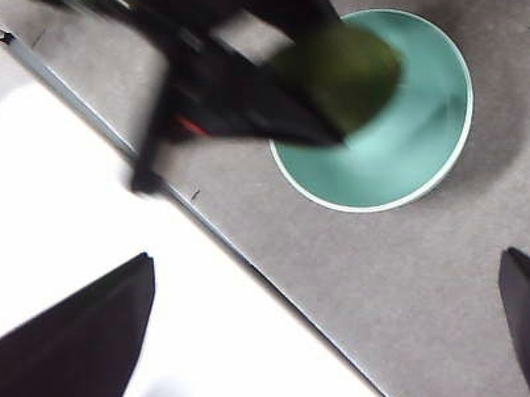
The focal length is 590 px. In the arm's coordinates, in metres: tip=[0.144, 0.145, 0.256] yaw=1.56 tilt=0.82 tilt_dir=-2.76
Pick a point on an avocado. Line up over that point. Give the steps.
Avocado: pixel (342, 74)
Spot straight below the gripper: (487, 326)
Error right in the picture ~ -0.029 m
Error up in the picture ~ 0.089 m
Picture right, in the arm's axes = (cos(yaw), sin(yaw)) = (cos(1.56), sin(1.56)) = (0.011, 1.000)
Picture up, in the arm's axes = (-sin(yaw), cos(yaw)) = (-1.000, 0.011)
Move = error right * picture right + error up * picture up = -0.029 * (0.011, 1.000) + 0.089 * (-1.000, 0.011) = (-0.089, -0.028) m
Goal = tip + move = (0.144, 0.145) + (-0.089, -0.028) = (0.055, 0.117) m
Distance to move = sqrt((-0.089)**2 + (-0.028)**2) = 0.093 m
Lined up before moving (within 0.02 m)? 0.093 >= 0.02, so no
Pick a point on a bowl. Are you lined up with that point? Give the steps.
Bowl: pixel (422, 149)
Spot straight below the gripper: (487, 326)
Error right in the picture ~ -0.029 m
Error up in the picture ~ 0.106 m
Picture right, in the arm's axes = (cos(yaw), sin(yaw)) = (cos(1.56), sin(1.56)) = (0.011, 1.000)
Picture up, in the arm's axes = (-sin(yaw), cos(yaw)) = (-1.000, 0.011)
Move = error right * picture right + error up * picture up = -0.029 * (0.011, 1.000) + 0.106 * (-1.000, 0.011) = (-0.106, -0.028) m
Goal = tip + move = (0.144, 0.145) + (-0.106, -0.028) = (0.038, 0.117) m
Distance to move = sqrt((-0.106)**2 + (-0.028)**2) = 0.110 m
Lined up (within 0.02 m)? 0.110 >= 0.02, so no
